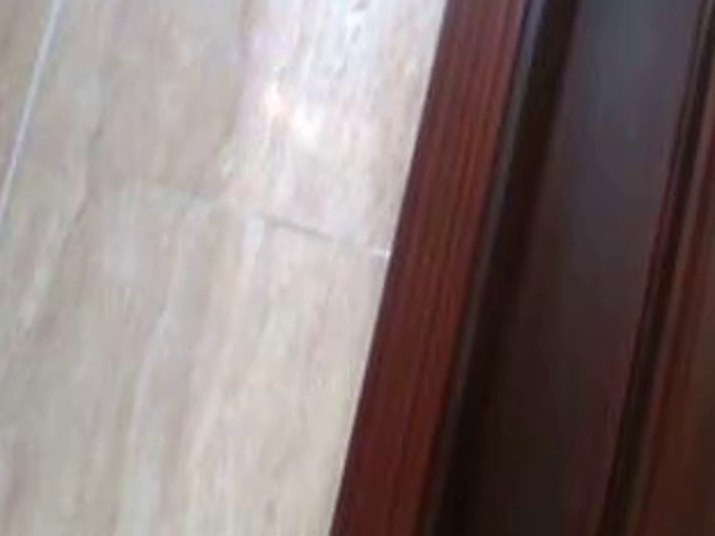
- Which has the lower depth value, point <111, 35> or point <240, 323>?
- point <240, 323>
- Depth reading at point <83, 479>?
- 664 millimetres
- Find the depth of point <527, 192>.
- 656 millimetres
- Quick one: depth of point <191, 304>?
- 664 millimetres
